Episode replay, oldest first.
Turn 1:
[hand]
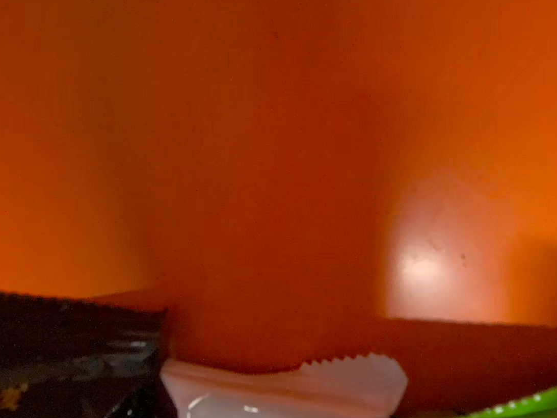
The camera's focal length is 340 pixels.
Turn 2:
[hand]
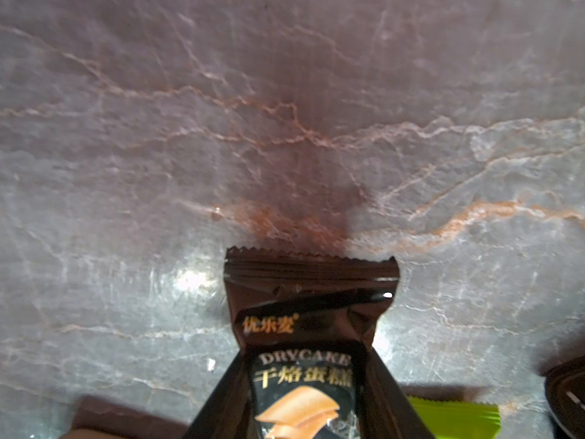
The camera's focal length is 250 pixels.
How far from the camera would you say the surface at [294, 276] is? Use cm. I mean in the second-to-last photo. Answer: The surface at [294, 276] sits about 7.3 cm away.
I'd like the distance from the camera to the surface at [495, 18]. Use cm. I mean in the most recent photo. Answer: I'd estimate 7.0 cm.
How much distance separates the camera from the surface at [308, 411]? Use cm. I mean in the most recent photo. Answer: Estimated at 8.4 cm.
